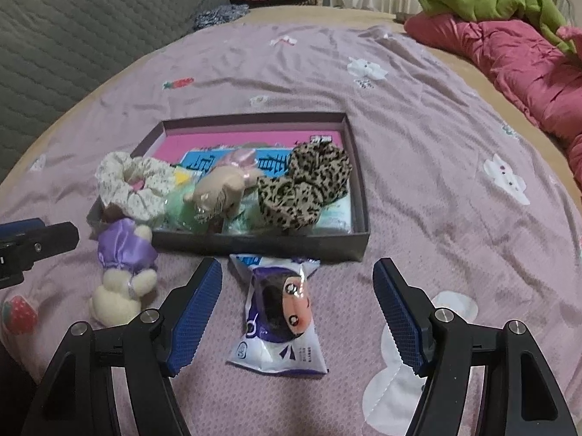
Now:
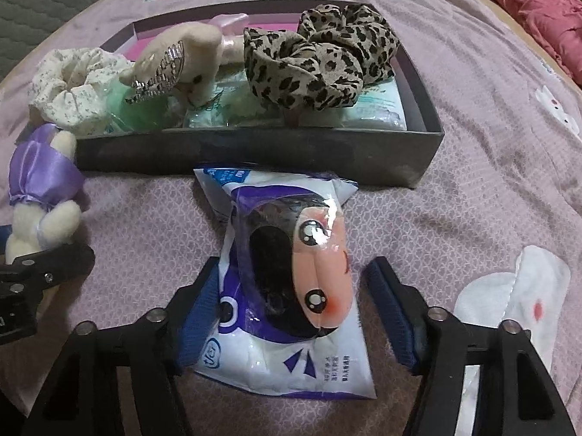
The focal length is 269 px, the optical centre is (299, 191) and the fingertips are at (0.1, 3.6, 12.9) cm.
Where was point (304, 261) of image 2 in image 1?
[288, 302]
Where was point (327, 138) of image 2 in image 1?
[304, 239]
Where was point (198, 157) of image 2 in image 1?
[232, 247]
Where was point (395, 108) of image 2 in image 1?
[344, 217]
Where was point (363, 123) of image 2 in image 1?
[324, 230]
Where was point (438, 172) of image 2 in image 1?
[377, 250]
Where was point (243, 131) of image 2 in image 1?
[258, 237]
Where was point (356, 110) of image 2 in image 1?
[320, 222]
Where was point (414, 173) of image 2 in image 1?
[358, 253]
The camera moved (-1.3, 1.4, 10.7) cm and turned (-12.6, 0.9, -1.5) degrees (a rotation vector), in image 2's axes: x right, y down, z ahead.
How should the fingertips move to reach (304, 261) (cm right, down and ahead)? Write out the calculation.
Same point in image 1: (288, 302)
Lens distortion: too large to triangulate
Depth ≈ 8.5 cm
Right of the camera = (x - centre x) * depth / focal length = (304 - 299) * 8.5 / 269 = 0.2 cm
Down from the camera = (y - centre y) * depth / focal length = (261 - 191) * 8.5 / 269 = 2.2 cm
From the fingertips = (right, down, depth) - fingertips = (0.2, 2.2, 8.5) - (0.1, 3.6, 12.9) = (0.1, -1.4, -4.4) cm
Between the fingers? no
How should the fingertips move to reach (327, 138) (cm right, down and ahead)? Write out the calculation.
Same point in image 1: (304, 239)
Lens distortion: small
With the camera's turn undone = (304, 239) rotated by (12.6, -0.9, 1.5) degrees = (299, 179)
Shift in y = 179 - 138 = 41 px
Pixels from centre = 179 - 191 = -12 px
Depth = (focal length * move down - pixels from centre * move ahead) / shift = (269 * 1.4 - (-12) * 10.7) / 41 = (376.6 - (-128.4)) / 41 = 505 / 41 = 12.3 cm
Right of the camera = (x - centre x) * depth / focal length = (327 - 299) * 12.3 / 269 = 1.3 cm
Down from the camera = (y - centre y) * depth / focal length = (138 - 191) * 12.3 / 269 = -2.4 cm
From the fingertips = (right, down, depth) - fingertips = (1.3, -2.4, 12.3) - (0.1, 3.6, 12.9) = (1.2, -6.0, -0.6) cm
Between the fingers? no
